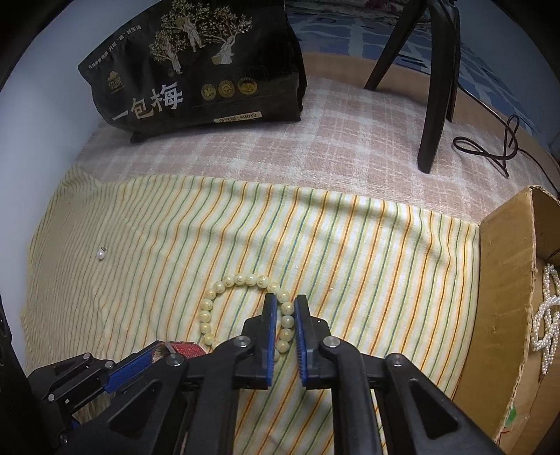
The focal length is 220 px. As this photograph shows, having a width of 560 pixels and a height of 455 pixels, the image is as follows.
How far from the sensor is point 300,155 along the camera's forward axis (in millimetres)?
157

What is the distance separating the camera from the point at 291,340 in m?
0.113

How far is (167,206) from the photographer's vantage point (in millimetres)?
156

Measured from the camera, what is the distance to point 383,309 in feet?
0.360

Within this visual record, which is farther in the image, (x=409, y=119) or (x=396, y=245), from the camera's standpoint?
(x=409, y=119)

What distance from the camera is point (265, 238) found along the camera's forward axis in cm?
13.4

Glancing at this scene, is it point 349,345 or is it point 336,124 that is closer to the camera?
point 349,345

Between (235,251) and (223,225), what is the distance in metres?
0.021

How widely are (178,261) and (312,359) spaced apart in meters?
0.112

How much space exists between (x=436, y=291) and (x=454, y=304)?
1.9 cm

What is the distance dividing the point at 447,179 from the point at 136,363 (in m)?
0.266

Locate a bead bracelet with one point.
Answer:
(221, 288)

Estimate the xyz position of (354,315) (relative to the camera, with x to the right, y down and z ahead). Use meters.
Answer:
(0.041, 0.040, 0.112)

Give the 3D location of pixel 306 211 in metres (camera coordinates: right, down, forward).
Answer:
(0.016, -0.020, 0.136)

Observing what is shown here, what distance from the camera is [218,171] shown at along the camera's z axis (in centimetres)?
16.2

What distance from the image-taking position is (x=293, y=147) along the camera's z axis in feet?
0.531

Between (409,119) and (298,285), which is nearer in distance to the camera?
(298,285)

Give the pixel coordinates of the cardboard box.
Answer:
[504,280]
